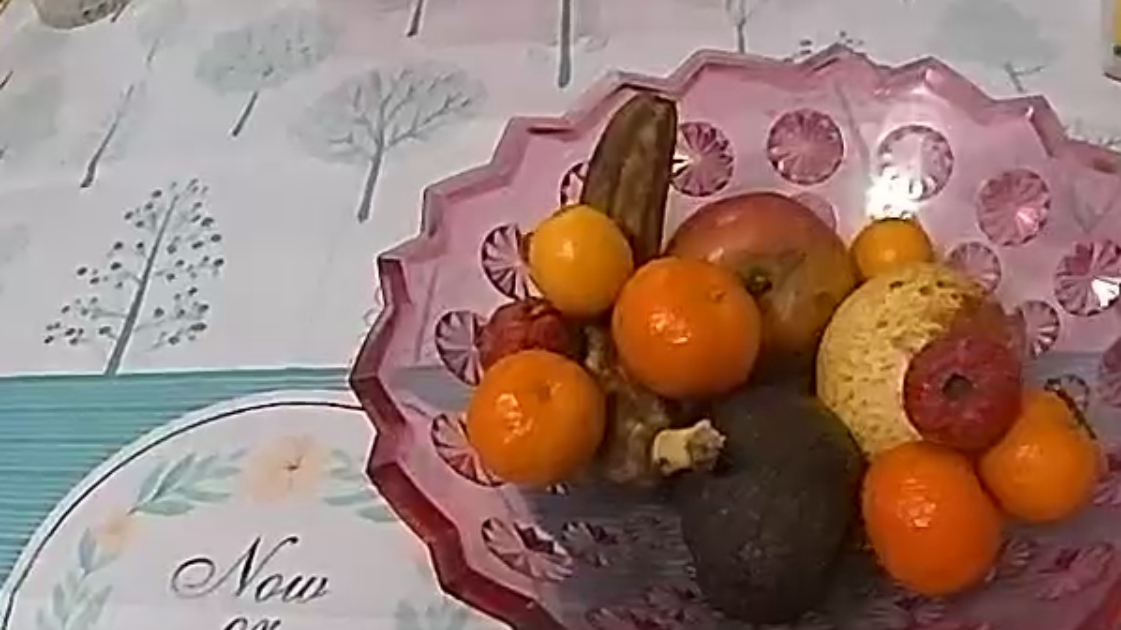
> Seen from the camera, is the motion left or right when the hand shifts sideways from where the dark banana is to where the pale rough-skinned fruit at (878, 351) is?
Right.
> If someone looked at this image through the back of the sheet, on which side of the pale rough-skinned fruit at (878, 351) would they see the dark banana, left or right?
Right.
> Poking the red-yellow apple so it moves toward the image's vertical centre line: right or left side?
Right.
> If you read the photo like a line of Hebrew text, does the dark avocado come after or before the middle?
Before.
> In a 1x2 grid whose cells are indexed by increasing x, which cell contains the dark avocado, column 0 or column 1?
Column 1.
> From the middle of the image, which direction, right or left, should a sideways sweep go so that it reaches the border having never met the red-yellow apple?
Left.
